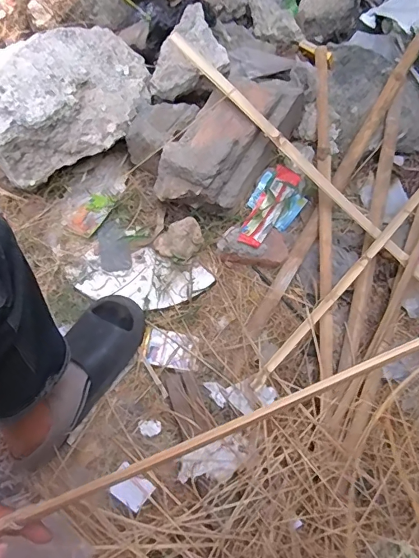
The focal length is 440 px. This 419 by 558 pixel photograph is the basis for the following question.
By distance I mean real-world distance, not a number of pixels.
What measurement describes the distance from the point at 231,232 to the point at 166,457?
0.635 meters

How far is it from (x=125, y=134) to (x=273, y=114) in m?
0.296

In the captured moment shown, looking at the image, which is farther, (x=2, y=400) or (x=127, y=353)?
(x=127, y=353)

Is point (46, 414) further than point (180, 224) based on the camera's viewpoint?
No

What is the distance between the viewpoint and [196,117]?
85.9cm

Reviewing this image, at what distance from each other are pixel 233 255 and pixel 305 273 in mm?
148

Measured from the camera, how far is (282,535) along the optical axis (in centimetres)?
68.5

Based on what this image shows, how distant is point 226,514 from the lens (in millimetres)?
690

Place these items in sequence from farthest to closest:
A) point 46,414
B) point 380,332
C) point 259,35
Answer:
point 259,35 → point 380,332 → point 46,414

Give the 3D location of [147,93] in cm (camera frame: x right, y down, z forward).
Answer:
(-13.0, -39.1, 92.6)

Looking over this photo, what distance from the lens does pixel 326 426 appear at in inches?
29.01

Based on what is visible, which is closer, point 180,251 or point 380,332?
point 380,332

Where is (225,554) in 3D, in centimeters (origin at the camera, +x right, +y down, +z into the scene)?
(2.5, 42.1, 67.0)

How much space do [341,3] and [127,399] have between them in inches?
39.34

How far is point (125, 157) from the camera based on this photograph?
942 mm

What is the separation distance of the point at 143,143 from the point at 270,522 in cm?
70.4

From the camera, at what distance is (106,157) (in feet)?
3.105

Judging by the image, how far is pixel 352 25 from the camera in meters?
1.064

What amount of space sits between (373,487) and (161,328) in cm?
44.9

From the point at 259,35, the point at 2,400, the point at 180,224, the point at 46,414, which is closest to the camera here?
the point at 2,400

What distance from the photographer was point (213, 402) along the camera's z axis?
792mm

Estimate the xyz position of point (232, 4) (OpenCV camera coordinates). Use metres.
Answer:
(0.057, -0.666, 1.062)

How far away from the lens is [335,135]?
966 millimetres
